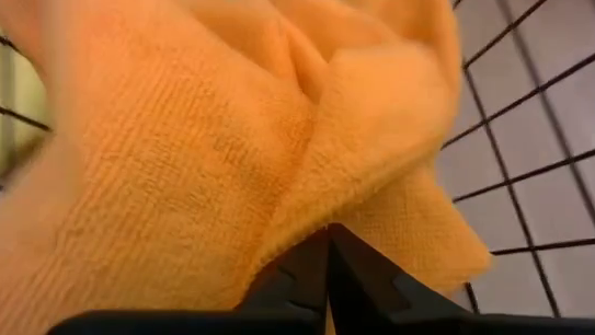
Input: Does the spot at pixel (x=464, y=130) or the spot at pixel (x=327, y=30) sit farther from the camera?
Output: the spot at pixel (x=464, y=130)
Input: Does the spot at pixel (x=586, y=0) or the spot at pixel (x=81, y=14) sit farther from the camera?
Output: the spot at pixel (x=586, y=0)
Input: Does the spot at pixel (x=518, y=276) or the spot at pixel (x=533, y=85) sit farther from the camera?
Output: the spot at pixel (x=533, y=85)
Input: From the camera, how far is the spot at pixel (x=555, y=94)?
Output: 0.199m
Input: Estimate, in the real 3D scene, the distance from the spot at pixel (x=533, y=85) to the spot at pixel (x=81, y=14).
Output: 0.217m
